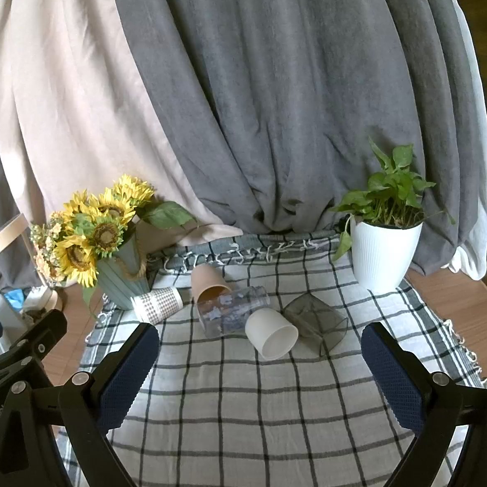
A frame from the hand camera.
<question>When handing tools across in bottom-to-top image order, which of the white cup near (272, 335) or the white potted plant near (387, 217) passes over first?</question>
<answer>the white cup</answer>
<question>If this photo were mirrored left-to-right, would the white cup then appear to the left of the white potted plant?</question>
<answer>no</answer>
<question>Reading the image from its left edge, does the white potted plant come later than the white cup?</question>
<answer>yes</answer>
<question>If the picture were mirrored top-to-bottom, would the white cup then sit nearer the bottom edge than the white potted plant?</question>
<answer>no</answer>
